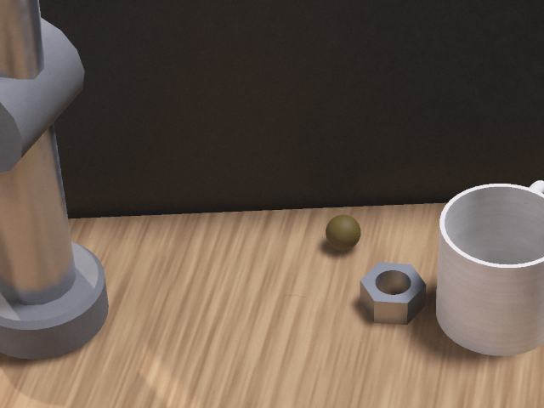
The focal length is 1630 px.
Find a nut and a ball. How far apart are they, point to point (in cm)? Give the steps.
Nut: pixel (393, 282), depth: about 111.6 cm
Ball: pixel (342, 232), depth: about 113.9 cm
Gap in the image plane: about 4.7 cm
Depth gap = 113.9 - 111.6 = 2.3 cm
Straight-line distance = sqrt(gap in the image plane^2 + depth gap^2) = sqrt(4.7^2 + 2.3^2) = 5.2 cm
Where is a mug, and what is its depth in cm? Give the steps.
Pixel: (486, 290)
Opposite edges: (490, 184), (490, 354)
Size in pixels = 354 - 184 = 170 px
True size: about 11.2 cm
Distance = focal length * true size / size in pixels = 1630 * 11.2 / 170 = 107.4 cm
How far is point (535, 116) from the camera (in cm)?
114.3
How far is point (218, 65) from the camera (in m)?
1.108
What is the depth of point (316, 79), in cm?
111.7
